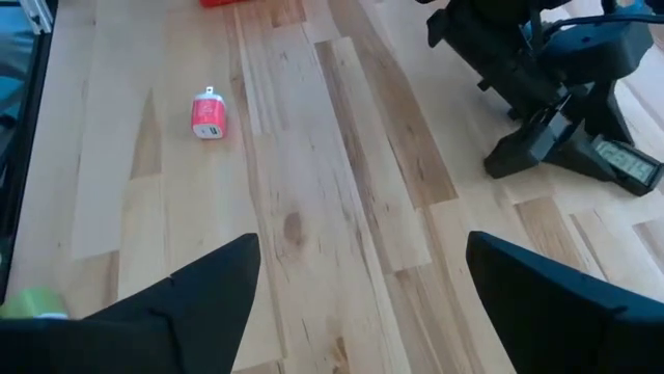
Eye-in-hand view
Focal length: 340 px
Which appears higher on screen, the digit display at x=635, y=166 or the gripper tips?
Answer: The digit display at x=635, y=166.
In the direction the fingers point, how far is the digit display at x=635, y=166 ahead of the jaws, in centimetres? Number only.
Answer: 19
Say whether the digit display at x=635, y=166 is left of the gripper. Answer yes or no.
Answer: No.
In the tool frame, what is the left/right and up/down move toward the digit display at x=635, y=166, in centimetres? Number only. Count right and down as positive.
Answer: [26, 3]
